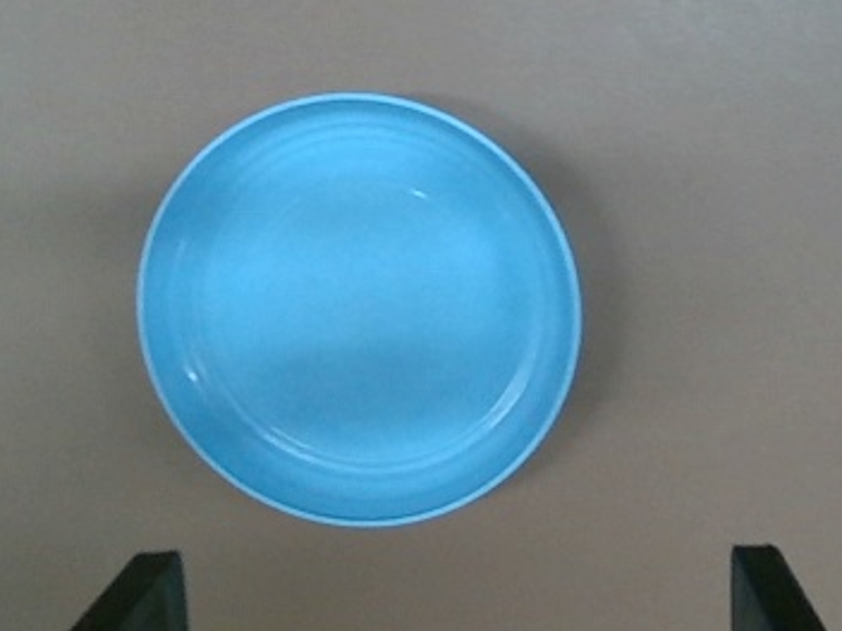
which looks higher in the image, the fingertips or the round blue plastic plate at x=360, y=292 The round blue plastic plate at x=360, y=292 is higher in the image.
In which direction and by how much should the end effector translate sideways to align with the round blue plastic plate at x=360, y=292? Roughly 6.1 cm to the left for the round blue plastic plate at x=360, y=292.
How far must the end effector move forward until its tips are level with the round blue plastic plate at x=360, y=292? Around 26.5 cm forward.
